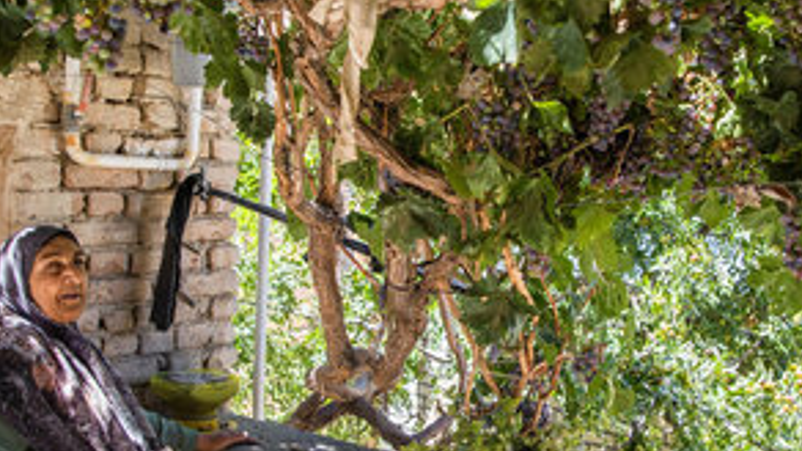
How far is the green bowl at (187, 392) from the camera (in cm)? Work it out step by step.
Opposite edges: (147, 391), (238, 390)
True size ≈ 30.5 cm
Size in pixels = √((238 - 147)² + (391 - 390)²) = 91 px
Focal length ≈ 900 px
Depth = focal length · true size / size in pixels = 900 · 30.5 / 91 = 301.6 cm
